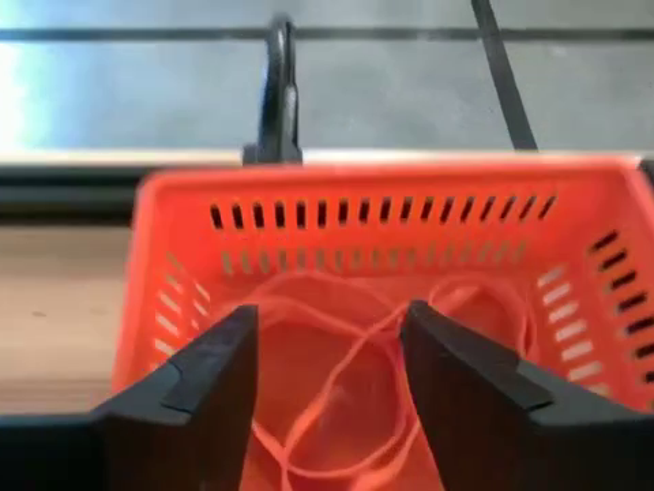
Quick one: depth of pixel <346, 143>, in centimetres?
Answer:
~132.8 centimetres
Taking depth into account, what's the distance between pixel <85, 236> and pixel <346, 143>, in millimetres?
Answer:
~1193 millimetres
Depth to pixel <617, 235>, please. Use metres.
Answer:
~0.149 metres
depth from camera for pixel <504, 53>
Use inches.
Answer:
~62.2 inches
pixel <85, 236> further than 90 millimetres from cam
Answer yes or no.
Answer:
yes
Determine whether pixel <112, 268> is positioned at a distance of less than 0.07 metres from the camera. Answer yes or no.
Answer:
no
